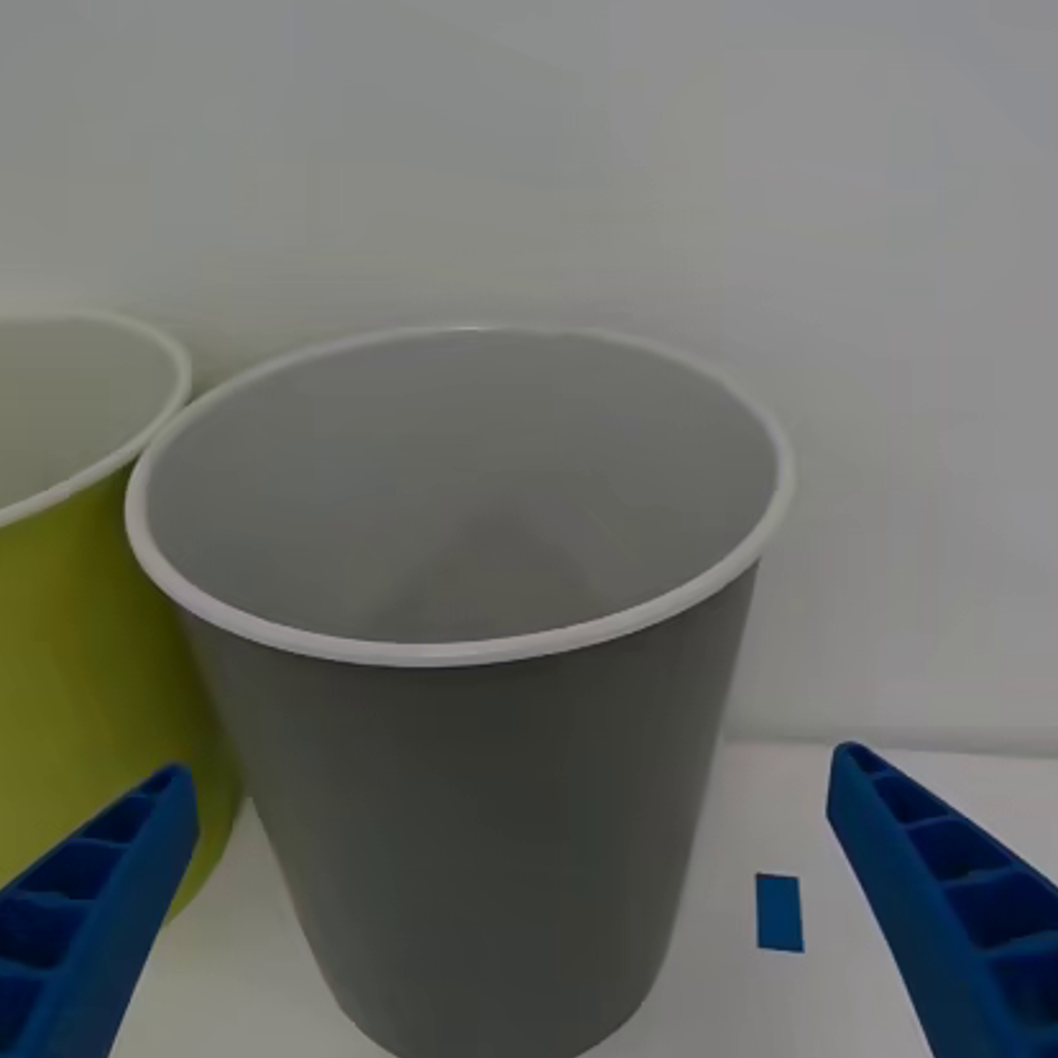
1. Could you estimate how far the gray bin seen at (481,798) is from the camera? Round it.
~28 cm.
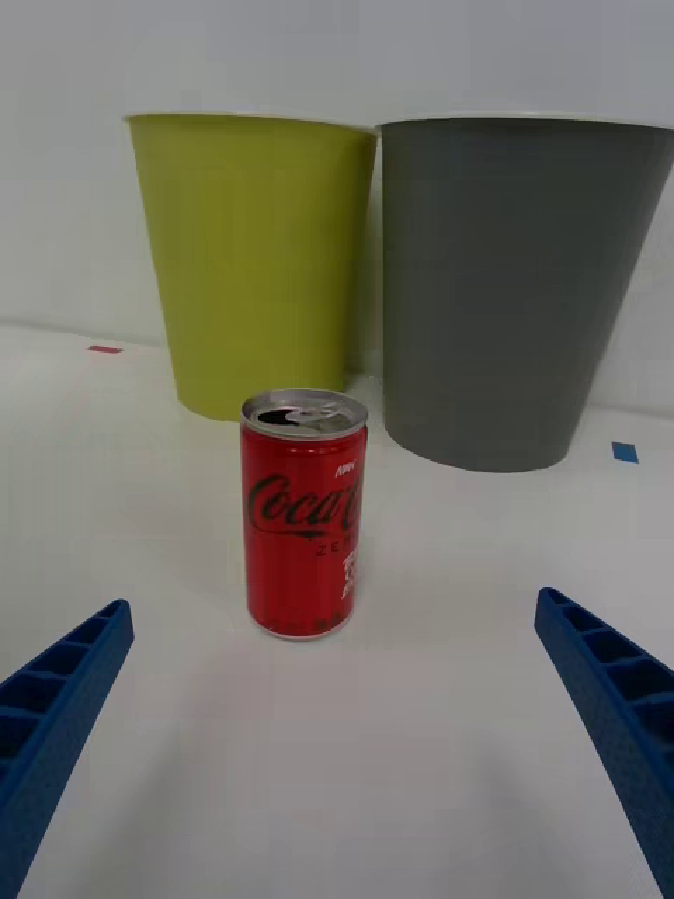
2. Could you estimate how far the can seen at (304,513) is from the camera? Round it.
~22 cm.
